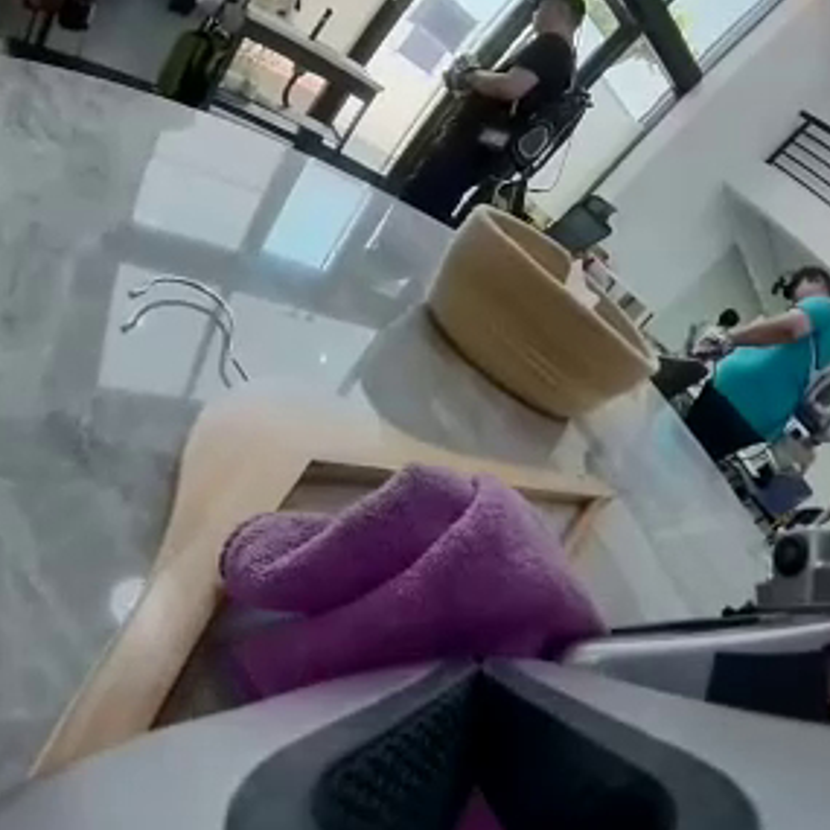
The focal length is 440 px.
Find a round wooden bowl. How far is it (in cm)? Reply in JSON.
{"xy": [502, 301], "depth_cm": 30.4}
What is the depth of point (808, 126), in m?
3.407
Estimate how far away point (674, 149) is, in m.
3.423
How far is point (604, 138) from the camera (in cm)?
347.0
